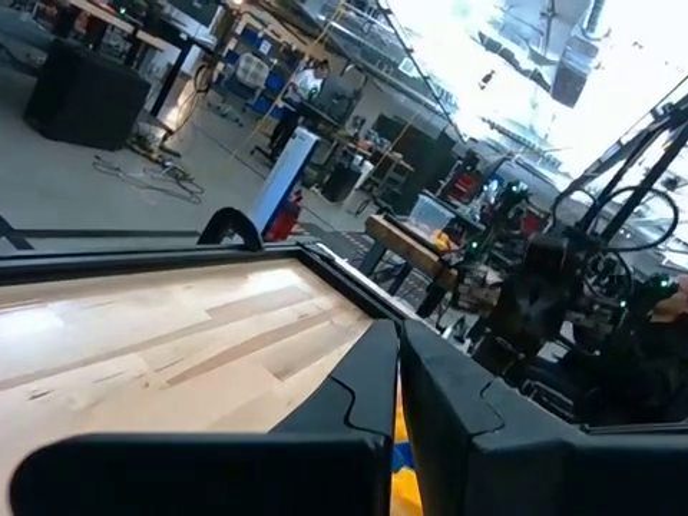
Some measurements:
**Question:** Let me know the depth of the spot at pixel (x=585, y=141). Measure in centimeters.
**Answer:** It's about 433.1 cm away.

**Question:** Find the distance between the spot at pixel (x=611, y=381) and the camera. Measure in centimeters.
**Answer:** About 185.2 cm from the camera.

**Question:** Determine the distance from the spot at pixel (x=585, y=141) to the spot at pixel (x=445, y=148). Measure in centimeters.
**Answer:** About 132.9 cm, straight-line.

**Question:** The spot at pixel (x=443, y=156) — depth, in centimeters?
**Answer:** 480.2 cm, roughly.

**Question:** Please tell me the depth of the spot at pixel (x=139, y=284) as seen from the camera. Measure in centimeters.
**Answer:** Close to 46.6 cm.

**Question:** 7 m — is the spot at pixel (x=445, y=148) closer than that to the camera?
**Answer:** Yep

